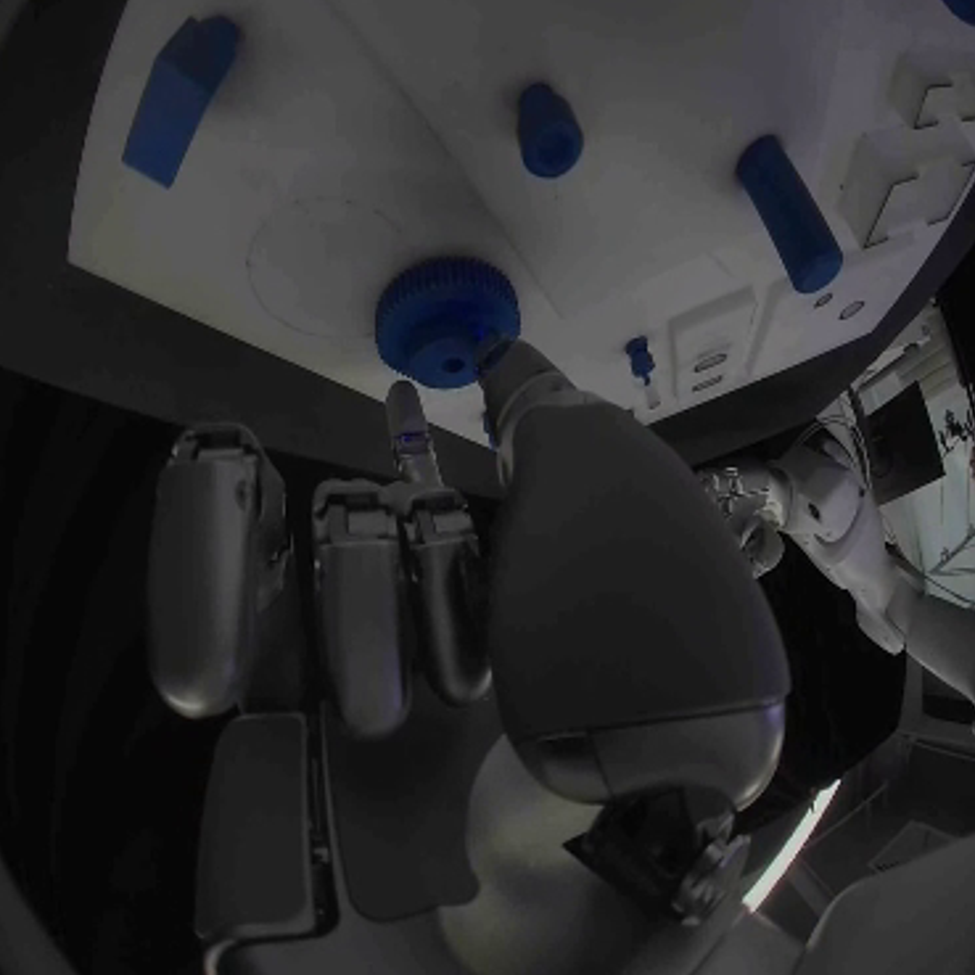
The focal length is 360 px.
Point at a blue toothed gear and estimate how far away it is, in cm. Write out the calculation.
Position in the image: (432, 321)
Endpoints: (396, 368), (495, 269)
Apparent span = √((495 − 396)² + (368 − 269)²) = 140 px
True span ≈ 5.0 cm
Depth = focal length × true span ÷ apparent span = 360 × 5.0 ÷ 140 = 12.9 cm
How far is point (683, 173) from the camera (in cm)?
8.6
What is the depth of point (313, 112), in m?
0.07
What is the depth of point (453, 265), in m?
0.12
